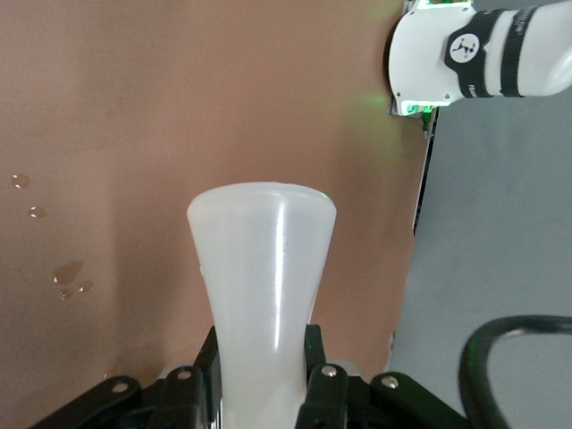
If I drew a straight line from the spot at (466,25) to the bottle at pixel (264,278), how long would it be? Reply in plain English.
Around 52.7 centimeters, point to point.
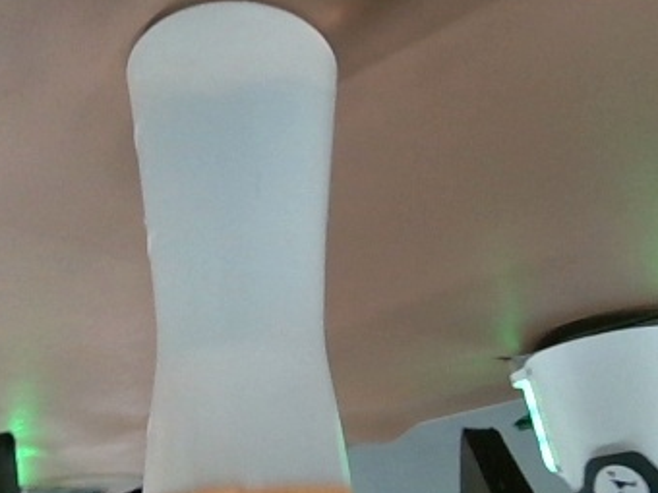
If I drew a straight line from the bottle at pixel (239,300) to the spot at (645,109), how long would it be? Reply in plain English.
Around 19.6 centimeters, point to point.
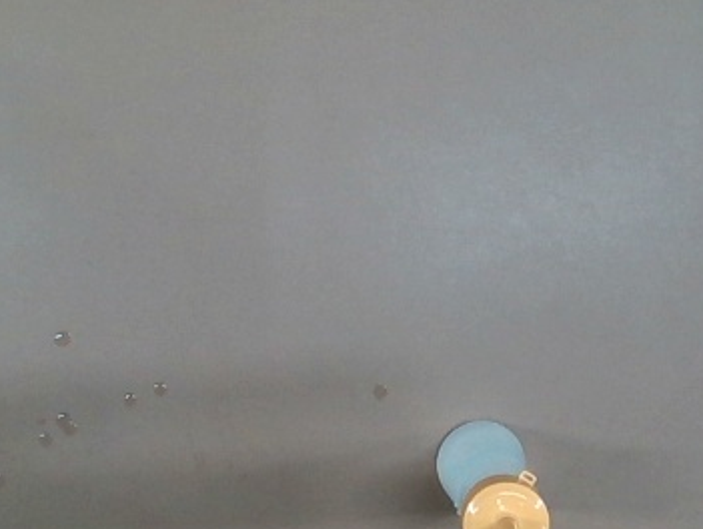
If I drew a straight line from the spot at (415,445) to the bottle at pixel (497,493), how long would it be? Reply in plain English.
Around 17.4 centimeters, point to point.
